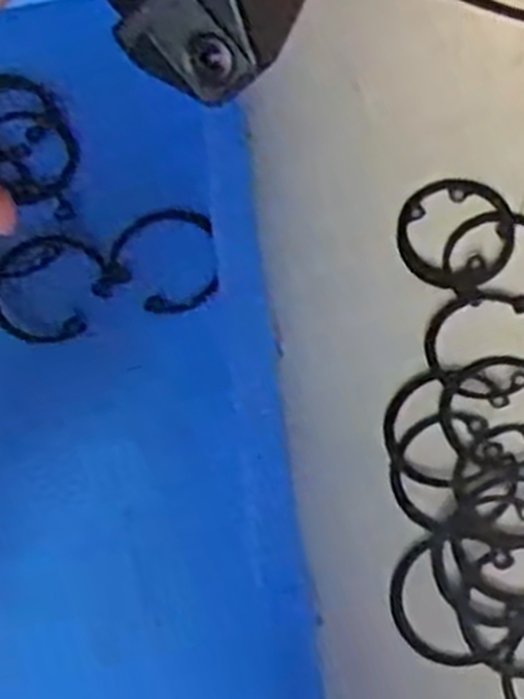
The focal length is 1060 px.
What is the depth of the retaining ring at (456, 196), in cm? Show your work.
Endpoints: (395, 236), (514, 237)
Real size: about 3.7 cm
Size in pixels = sqrt((514 - 395)^2 + (237 - 236)^2) = 119 px
Depth = focal length * real size / size in pixels = 1060 * 3.7 / 119 = 33.0 cm
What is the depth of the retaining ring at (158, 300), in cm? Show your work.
Endpoints: (94, 285), (219, 285)
Real size: about 3.9 cm
Size in pixels = 219 - 94 = 125 px
Depth = focal length * real size / size in pixels = 1060 * 3.9 / 125 = 33.1 cm
